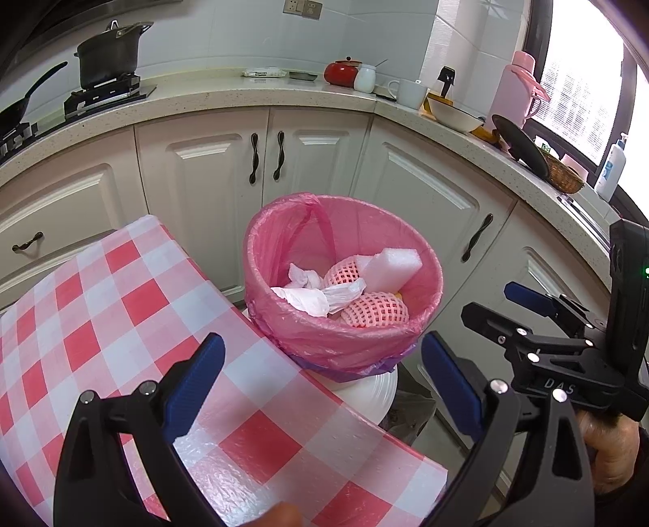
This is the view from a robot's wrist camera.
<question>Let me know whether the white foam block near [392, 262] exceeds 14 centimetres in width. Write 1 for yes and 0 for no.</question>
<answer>0</answer>
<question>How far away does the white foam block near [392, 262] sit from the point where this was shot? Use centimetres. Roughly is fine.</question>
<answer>about 29 centimetres</answer>
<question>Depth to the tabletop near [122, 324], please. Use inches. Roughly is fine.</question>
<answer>about 9 inches</answer>
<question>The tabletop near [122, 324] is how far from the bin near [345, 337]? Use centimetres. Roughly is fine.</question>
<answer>about 27 centimetres</answer>
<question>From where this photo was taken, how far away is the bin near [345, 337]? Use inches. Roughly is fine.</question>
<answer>about 8 inches</answer>
